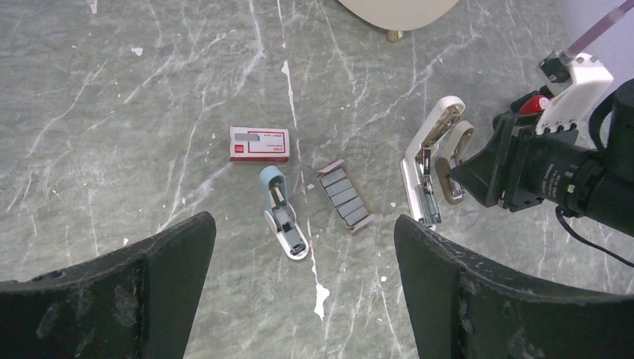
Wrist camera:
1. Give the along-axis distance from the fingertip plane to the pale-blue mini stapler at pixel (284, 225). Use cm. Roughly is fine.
11
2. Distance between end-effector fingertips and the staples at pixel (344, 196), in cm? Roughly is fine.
25
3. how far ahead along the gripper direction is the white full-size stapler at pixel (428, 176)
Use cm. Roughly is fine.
19
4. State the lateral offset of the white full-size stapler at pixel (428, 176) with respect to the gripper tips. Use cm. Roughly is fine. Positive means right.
15
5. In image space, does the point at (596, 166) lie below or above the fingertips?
above
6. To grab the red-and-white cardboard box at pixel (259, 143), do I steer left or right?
left
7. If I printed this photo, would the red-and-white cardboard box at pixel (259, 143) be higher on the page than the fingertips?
yes
